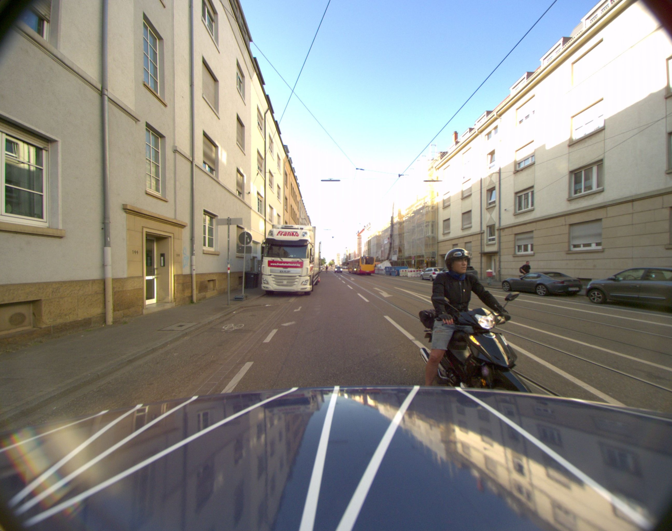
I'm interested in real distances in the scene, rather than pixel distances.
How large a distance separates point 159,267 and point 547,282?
16997 mm

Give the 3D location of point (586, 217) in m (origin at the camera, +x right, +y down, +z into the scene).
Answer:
(14.14, -2.86, 13.41)

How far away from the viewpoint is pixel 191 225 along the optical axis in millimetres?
8971

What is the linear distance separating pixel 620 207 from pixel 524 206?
6169 millimetres

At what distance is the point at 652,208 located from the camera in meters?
10.7

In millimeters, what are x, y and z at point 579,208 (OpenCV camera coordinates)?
(14138, -3513, 13798)

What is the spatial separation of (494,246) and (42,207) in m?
25.5

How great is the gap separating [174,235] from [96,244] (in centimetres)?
283

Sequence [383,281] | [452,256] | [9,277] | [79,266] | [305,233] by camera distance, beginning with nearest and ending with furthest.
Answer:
[9,277]
[79,266]
[305,233]
[383,281]
[452,256]

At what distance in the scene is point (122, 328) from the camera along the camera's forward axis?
232 inches

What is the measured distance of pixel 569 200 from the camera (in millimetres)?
14282

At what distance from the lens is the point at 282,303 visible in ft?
34.7

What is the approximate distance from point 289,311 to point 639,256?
53.7 feet

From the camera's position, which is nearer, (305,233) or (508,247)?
(305,233)

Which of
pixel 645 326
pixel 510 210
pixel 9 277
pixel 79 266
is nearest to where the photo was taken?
pixel 9 277

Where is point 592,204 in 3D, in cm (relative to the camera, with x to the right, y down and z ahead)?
(1419, -356, 1312)

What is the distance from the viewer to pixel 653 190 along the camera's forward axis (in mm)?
10665

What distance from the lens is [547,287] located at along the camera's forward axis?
11.8 metres

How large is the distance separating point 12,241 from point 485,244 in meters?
26.4

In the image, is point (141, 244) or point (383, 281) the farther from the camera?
point (383, 281)

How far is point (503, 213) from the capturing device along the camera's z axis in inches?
776

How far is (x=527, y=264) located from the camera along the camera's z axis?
1574cm
